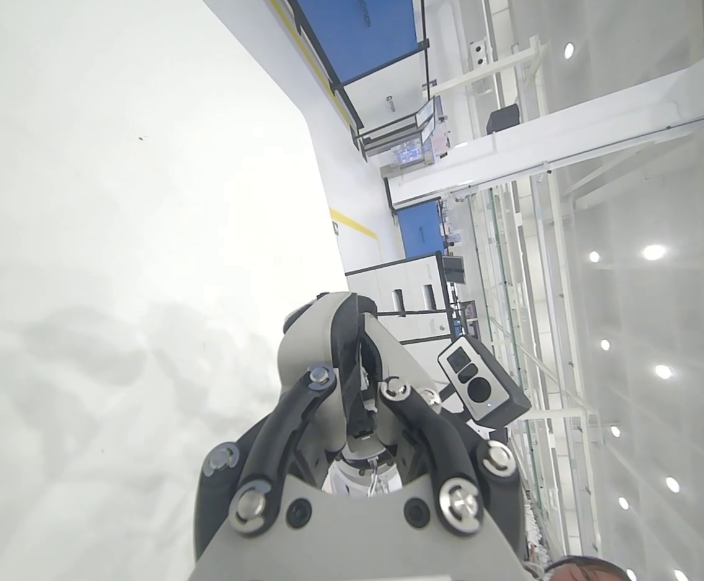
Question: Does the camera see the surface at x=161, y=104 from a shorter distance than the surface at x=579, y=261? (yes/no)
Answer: Yes.

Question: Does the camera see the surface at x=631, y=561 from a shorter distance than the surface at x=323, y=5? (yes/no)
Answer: No.

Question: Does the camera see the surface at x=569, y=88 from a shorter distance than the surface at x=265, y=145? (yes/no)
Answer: No.

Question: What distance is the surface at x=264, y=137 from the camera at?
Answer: 0.45 meters.

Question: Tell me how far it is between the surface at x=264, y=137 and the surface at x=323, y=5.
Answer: 2.41 meters.

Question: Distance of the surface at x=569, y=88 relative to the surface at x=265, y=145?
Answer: 4.24 meters.

